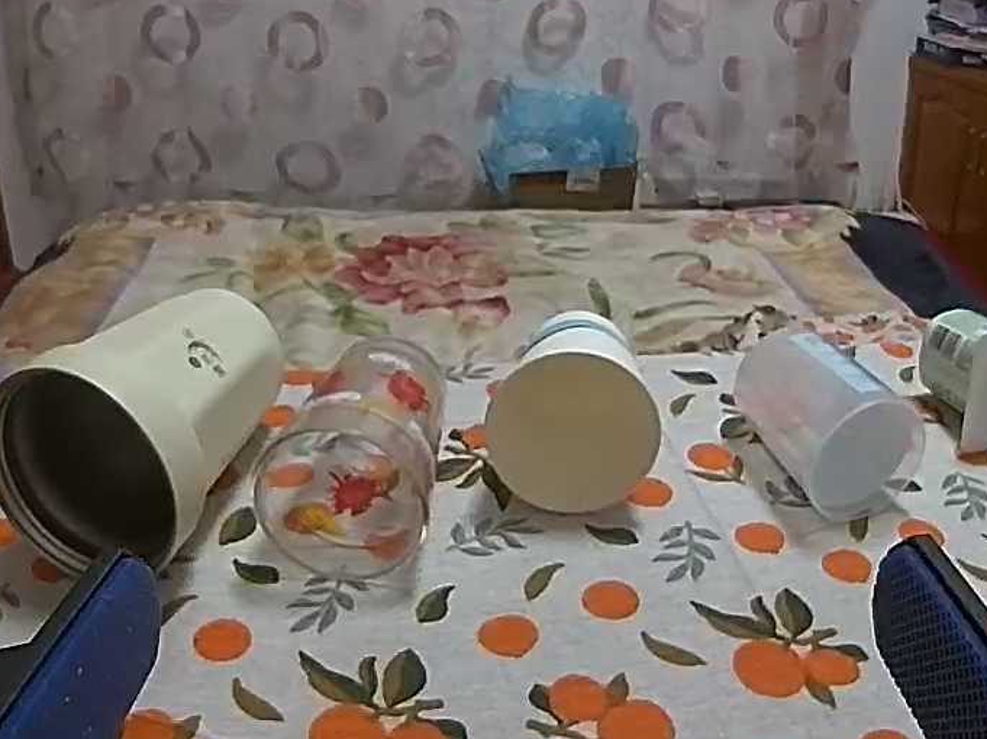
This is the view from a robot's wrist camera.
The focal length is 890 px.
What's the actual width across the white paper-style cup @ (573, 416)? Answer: It measures about 7.0cm.
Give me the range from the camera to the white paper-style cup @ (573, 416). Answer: Looks like 35.0cm.
